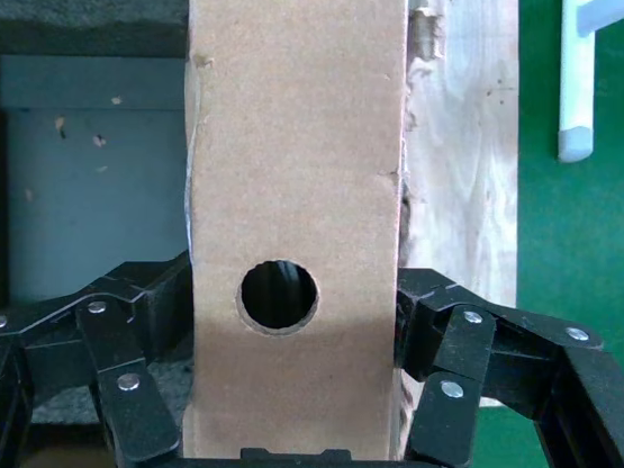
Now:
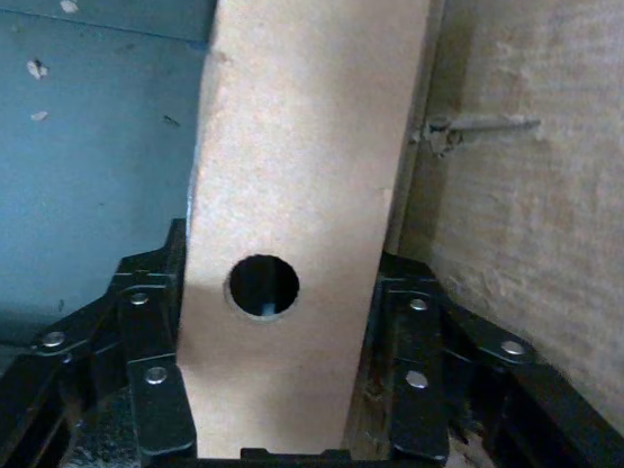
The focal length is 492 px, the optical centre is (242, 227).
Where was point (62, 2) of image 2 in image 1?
[112, 99]
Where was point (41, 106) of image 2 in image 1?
[103, 163]
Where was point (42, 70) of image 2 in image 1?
[102, 141]
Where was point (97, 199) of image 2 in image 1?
[143, 219]
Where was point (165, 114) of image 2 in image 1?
[181, 157]
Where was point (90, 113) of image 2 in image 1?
[134, 163]
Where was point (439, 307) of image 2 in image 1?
on the gripper
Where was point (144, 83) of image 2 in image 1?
[166, 140]
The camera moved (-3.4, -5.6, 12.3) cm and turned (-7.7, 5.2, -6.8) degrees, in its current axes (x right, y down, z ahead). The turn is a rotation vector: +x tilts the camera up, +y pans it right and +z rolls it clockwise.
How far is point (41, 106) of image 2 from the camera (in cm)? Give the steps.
Match in image 1: (103, 163)
Lens distortion: small
Corrected for the turn = (103, 163) rotated by (7.7, -5.2, 6.8) degrees = (62, 71)
Disparity in y = 71 − 106 = -35 px
Pixels from centre = 71 − 227 = -156 px
Depth = (focal length × move down − pixels from centre × move ahead) / disparity = (492 × (-5.6) − (-156) × 12.3) / (-35) = (-2755.2 − (-1918.8)) / (-35) = -836.4 / (-35) = 23.9 cm
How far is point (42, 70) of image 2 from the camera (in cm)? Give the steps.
Match in image 1: (102, 141)
Lens distortion: small
Corrected for the turn = (102, 141) rotated by (7.7, -5.2, 6.8) degrees = (62, 47)
Disparity in y = 47 − 70 = -23 px
Pixels from centre = 47 − 227 = -180 px
Depth = (focal length × move down − pixels from centre × move ahead) / disparity = (492 × (-5.6) − (-180) × 12.3) / (-23) = (-2755.2 − (-2214)) / (-23) = -541.2 / (-23) = 23.5 cm
